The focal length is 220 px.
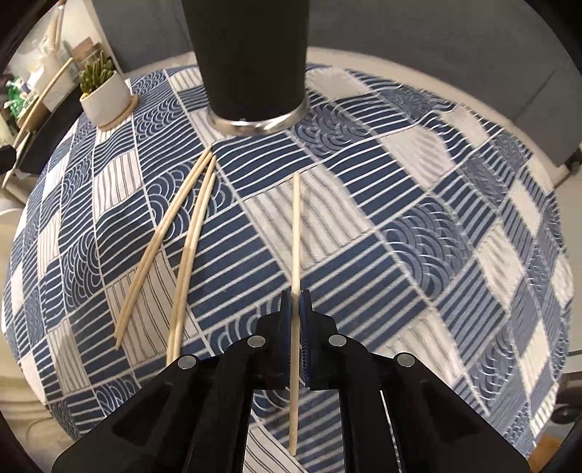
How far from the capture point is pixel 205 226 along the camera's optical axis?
0.538 ft

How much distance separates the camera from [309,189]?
17.4cm

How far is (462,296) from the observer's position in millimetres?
141

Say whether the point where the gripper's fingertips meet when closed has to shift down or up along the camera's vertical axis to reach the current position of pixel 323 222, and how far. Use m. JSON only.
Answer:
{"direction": "up", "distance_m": 0.051}

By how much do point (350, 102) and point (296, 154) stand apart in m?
0.112

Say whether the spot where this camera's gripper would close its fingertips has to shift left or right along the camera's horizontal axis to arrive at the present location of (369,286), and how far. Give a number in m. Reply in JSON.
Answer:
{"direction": "right", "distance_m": 0.054}

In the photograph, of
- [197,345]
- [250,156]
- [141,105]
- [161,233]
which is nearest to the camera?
[197,345]

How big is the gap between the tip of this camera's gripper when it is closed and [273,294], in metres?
0.021

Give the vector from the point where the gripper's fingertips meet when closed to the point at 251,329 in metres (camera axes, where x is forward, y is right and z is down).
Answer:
(0.009, -0.027, 0.021)

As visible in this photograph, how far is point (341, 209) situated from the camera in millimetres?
168

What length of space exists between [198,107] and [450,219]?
0.974 feet

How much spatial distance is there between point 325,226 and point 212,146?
0.436ft

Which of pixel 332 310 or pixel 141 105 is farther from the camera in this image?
pixel 141 105

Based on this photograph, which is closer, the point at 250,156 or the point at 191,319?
the point at 191,319

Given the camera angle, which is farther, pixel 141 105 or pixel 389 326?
pixel 141 105

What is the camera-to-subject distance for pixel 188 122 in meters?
0.208

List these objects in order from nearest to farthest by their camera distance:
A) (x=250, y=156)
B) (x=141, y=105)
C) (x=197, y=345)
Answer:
(x=197, y=345) < (x=250, y=156) < (x=141, y=105)

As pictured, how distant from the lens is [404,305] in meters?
0.141

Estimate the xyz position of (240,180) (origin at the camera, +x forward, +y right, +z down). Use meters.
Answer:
(0.178, -0.041, -0.051)

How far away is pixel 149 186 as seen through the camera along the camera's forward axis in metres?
0.179

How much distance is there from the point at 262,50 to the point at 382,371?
205mm

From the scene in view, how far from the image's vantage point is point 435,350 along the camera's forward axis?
0.419 ft

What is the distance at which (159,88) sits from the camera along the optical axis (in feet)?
0.815

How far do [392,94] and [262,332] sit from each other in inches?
12.43

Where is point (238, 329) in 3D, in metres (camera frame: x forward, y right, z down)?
(0.138, -0.034, 0.058)

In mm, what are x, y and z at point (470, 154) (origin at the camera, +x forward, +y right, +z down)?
(196, 226, -110)

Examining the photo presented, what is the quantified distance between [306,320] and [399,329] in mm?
90
